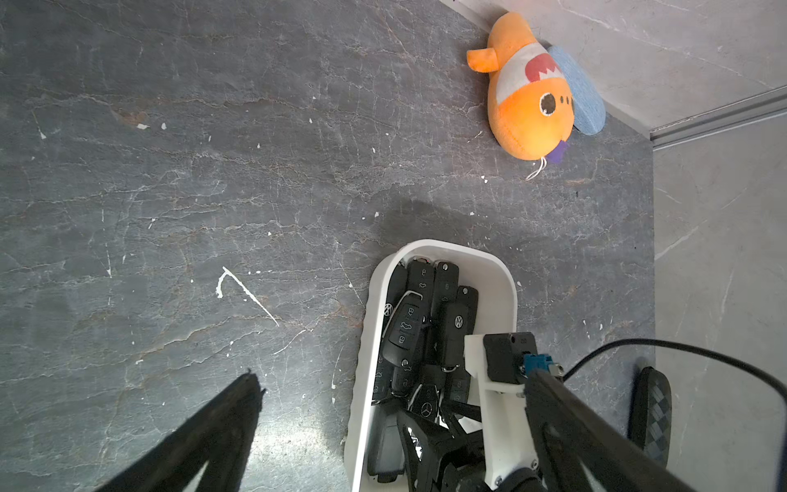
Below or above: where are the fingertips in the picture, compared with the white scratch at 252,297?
Below

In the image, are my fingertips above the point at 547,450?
Yes

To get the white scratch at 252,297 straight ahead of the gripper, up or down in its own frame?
Down

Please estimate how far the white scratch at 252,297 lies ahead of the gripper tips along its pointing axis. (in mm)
138 mm

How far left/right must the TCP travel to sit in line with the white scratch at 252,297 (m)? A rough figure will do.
Left by 0.13 m

